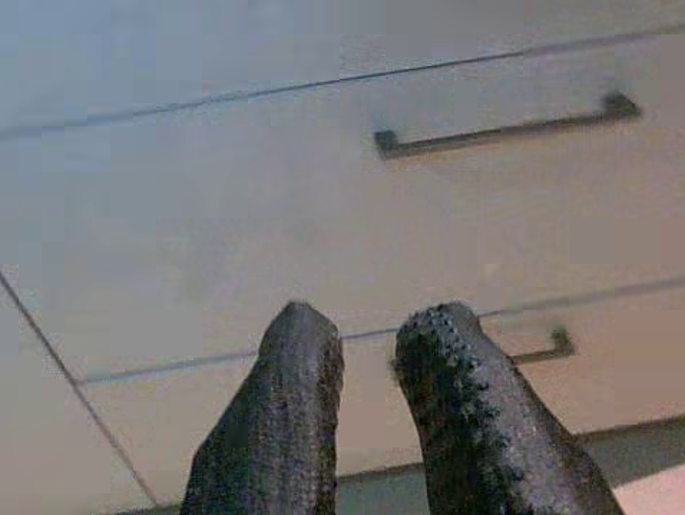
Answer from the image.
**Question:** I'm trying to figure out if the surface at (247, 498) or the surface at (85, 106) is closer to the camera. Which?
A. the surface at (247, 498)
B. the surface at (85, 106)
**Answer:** A

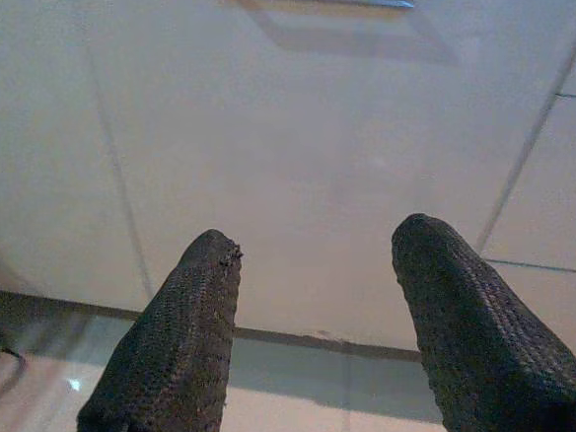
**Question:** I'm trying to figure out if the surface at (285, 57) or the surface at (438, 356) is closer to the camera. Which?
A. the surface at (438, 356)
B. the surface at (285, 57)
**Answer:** A

